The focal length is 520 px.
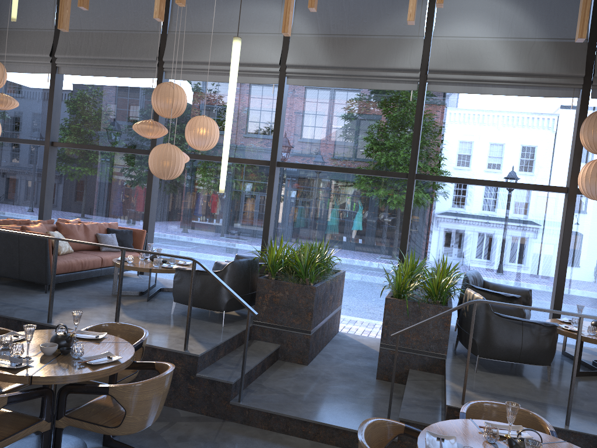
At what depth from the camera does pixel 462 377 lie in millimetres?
4842

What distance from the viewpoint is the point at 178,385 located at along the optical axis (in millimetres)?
4730

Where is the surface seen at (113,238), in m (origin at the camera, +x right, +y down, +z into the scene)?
(-2.84, 0.22, 7.95)

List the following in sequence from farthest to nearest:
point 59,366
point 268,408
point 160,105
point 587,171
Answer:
point 160,105 > point 587,171 > point 268,408 > point 59,366

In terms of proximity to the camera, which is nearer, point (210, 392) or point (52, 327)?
point (210, 392)

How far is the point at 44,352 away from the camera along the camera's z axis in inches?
141

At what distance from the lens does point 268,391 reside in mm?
4920

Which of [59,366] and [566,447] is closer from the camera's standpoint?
[566,447]

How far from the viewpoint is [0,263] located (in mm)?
6513

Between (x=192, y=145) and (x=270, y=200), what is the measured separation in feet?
4.87

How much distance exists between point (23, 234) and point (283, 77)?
169 inches

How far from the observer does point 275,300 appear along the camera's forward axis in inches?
233

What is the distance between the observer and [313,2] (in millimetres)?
4778

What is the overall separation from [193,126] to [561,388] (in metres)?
5.23

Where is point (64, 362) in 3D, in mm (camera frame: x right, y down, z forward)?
(-1585, 937, 3500)

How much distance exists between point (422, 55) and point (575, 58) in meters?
1.93

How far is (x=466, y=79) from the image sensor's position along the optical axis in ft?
23.1

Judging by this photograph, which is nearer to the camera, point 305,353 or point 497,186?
point 305,353

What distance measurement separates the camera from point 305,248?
5942mm

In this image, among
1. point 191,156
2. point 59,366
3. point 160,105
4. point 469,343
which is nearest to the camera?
point 59,366

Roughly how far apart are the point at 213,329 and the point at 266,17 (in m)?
4.85

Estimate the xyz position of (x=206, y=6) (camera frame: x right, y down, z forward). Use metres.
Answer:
(-1.45, -3.41, 8.11)

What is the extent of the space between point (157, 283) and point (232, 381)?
3.68 meters
